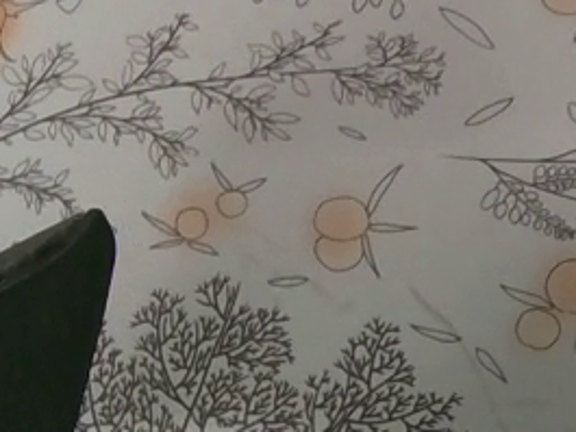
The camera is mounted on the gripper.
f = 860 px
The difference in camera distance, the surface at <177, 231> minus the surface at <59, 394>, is 44 millimetres.
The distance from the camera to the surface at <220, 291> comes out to 175 millimetres.
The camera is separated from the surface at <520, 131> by 169 millimetres.
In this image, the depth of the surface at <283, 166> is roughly 176 millimetres.
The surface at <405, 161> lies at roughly 172 millimetres from the camera.
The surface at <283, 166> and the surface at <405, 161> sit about 25 millimetres from each other.
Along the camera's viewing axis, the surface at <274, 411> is 171 millimetres out.
